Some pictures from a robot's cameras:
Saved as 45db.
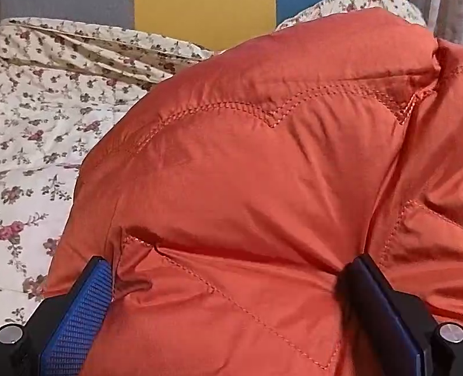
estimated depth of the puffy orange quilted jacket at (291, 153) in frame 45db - 11.4 cm
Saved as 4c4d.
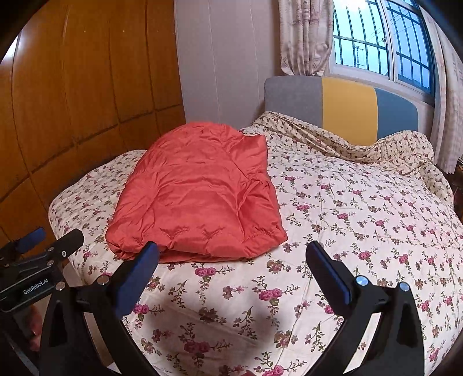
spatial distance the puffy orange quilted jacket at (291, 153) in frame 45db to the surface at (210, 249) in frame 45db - 4.0 cm
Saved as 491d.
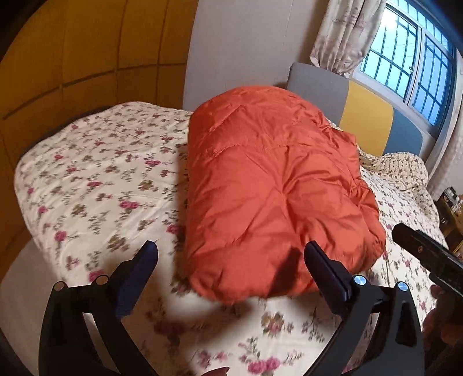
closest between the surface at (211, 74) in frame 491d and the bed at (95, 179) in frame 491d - The bed at (95, 179) in frame 491d
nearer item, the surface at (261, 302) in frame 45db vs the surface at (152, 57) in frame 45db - The surface at (261, 302) in frame 45db
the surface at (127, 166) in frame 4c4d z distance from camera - 67.4 cm
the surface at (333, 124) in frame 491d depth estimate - 87.1 cm
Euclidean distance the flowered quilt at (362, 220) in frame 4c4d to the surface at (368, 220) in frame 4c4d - 1.9 cm
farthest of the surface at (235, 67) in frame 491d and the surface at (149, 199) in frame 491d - The surface at (235, 67) in frame 491d
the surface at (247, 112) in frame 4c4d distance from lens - 143.8 cm
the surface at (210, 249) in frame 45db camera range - 10.9 cm
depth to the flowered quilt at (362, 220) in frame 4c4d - 32.5 cm
